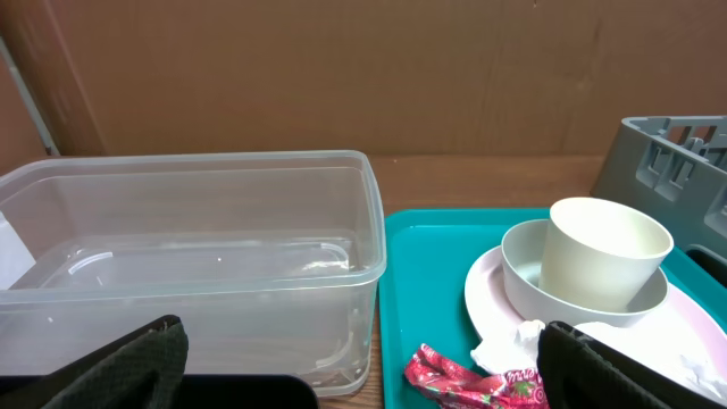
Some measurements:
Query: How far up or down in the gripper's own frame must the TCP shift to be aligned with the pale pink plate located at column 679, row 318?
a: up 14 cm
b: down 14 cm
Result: b
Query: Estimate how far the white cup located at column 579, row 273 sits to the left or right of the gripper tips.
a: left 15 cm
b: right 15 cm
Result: b
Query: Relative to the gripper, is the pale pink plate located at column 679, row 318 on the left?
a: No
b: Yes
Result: a
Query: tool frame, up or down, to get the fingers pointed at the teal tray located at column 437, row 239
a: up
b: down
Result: b
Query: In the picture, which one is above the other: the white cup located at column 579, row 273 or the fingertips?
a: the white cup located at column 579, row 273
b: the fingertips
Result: a
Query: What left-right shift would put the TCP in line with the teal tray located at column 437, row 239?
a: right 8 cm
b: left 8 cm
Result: a
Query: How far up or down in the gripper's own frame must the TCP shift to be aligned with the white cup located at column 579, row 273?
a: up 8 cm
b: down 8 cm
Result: b
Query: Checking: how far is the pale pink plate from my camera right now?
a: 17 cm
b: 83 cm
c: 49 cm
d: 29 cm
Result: d
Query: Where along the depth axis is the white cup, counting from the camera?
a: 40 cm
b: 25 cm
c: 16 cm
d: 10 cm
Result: b
